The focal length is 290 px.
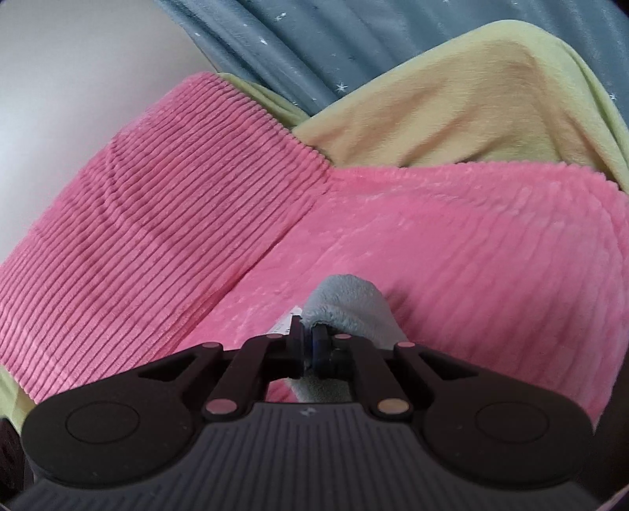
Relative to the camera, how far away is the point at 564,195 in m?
0.207

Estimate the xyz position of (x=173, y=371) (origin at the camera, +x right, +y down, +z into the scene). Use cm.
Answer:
(-3.8, 3.0, 7.4)

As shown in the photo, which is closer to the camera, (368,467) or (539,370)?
(368,467)

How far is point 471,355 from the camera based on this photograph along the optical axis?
18.2 centimetres

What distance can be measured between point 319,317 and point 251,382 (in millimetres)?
54

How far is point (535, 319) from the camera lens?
6.57 inches

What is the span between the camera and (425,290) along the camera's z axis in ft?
0.839

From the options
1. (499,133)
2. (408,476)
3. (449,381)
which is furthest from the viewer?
(499,133)

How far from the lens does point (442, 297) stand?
9.24 inches

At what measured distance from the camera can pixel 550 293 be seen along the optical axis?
170 mm

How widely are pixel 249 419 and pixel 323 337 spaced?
0.178 ft

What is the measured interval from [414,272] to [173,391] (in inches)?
10.15

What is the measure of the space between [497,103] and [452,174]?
0.123 metres

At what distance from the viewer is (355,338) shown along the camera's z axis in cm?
10.0

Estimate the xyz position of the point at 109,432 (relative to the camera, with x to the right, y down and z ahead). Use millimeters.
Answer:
(-39, 33, 42)

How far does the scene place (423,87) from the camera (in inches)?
14.98

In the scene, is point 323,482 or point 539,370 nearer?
point 323,482

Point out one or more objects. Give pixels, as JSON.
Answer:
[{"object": "grey cloth", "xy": [346, 307]}]
